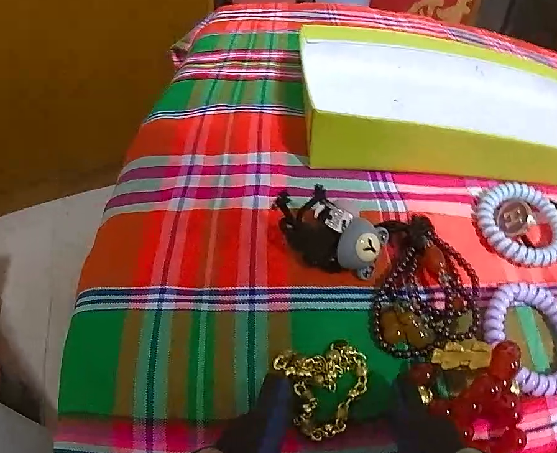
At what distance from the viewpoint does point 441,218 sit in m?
0.177

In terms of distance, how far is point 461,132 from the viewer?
0.573 ft

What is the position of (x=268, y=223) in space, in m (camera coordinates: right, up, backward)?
(-0.005, 0.002, -0.173)

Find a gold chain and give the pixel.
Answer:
[329,392]

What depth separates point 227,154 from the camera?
0.206m

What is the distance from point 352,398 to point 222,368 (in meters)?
0.047

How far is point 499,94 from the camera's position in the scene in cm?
28.3

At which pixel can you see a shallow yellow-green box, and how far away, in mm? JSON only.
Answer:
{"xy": [472, 149], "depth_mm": 183}

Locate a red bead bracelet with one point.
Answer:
[490,410]

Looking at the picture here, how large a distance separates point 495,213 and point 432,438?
141 millimetres

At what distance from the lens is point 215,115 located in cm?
23.4

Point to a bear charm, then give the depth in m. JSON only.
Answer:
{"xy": [363, 246], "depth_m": 0.142}

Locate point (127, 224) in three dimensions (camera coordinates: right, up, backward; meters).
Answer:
(-0.072, 0.003, -0.173)

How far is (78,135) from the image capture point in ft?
2.622

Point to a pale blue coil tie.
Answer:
(484, 224)

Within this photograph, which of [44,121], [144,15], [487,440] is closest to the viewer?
[487,440]

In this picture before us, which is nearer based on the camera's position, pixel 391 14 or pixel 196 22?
pixel 391 14

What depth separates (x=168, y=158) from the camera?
0.205m

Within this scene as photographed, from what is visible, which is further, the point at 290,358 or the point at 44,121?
the point at 44,121

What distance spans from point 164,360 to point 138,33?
29.02 inches

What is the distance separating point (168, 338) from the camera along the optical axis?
0.444 ft

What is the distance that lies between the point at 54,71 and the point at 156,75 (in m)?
0.232
